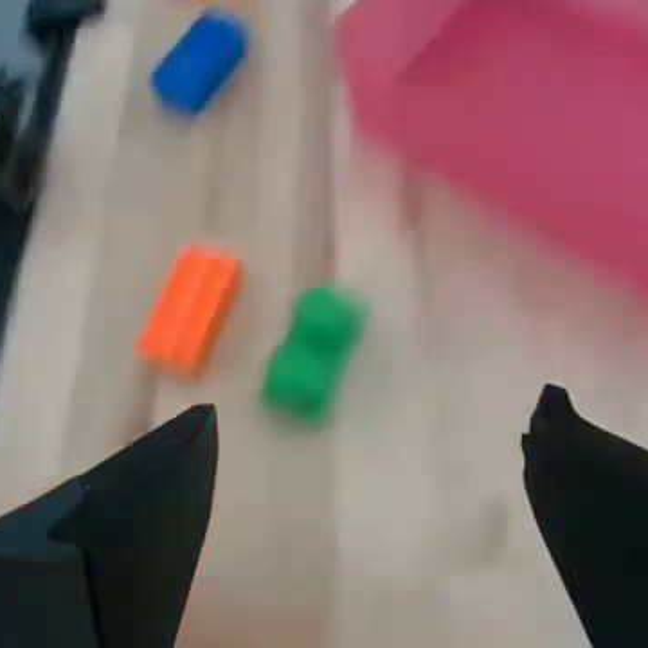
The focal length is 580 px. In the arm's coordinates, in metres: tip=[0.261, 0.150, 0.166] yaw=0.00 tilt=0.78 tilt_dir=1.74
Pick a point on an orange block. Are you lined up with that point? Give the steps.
Orange block: at (175, 342)
Going straight down, the gripper lands at: (391, 517)
Offset right in the picture ≈ -0.103 m
Offset up in the picture ≈ 0.083 m
Picture right, in the arm's axes = (cos(yaw), sin(yaw)) = (cos(0.00), sin(0.00)) = (1.000, 0.000)
Picture up, in the arm's axes = (-sin(yaw), cos(yaw)) = (0.000, 1.000)
Move = offset right × picture right + offset up × picture up = -0.103 × (1.000, 0.000) + 0.083 × (0.000, 1.000) = (-0.103, 0.083) m
New position = tip + move = (0.261, 0.150) + (-0.103, 0.083) = (0.158, 0.233) m
Length of the move = √((-0.103)² + 0.083²) = 0.132 m
Lined up (within 0.02 m)? 0.132 ≥ 0.02, so no
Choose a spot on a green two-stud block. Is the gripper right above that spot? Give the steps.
Green two-stud block: at (312, 353)
Going straight down, the gripper lands at: (391, 517)
Offset right in the picture ≈ -0.032 m
Offset up in the picture ≈ 0.070 m
Picture right, in the arm's axes = (cos(yaw), sin(yaw)) = (cos(0.00), sin(0.00)) = (1.000, 0.000)
Picture up, in the arm's axes = (-sin(yaw), cos(yaw)) = (0.000, 1.000)
Move = offset right × picture right + offset up × picture up = -0.032 × (1.000, 0.000) + 0.070 × (0.000, 1.000) = (-0.032, 0.070) m
New position = tip + move = (0.261, 0.150) + (-0.032, 0.070) = (0.229, 0.220) m
Length of the move = √((-0.032)² + 0.070²) = 0.077 m
Lined up (within 0.02 m)? 0.077 ≥ 0.02, so no
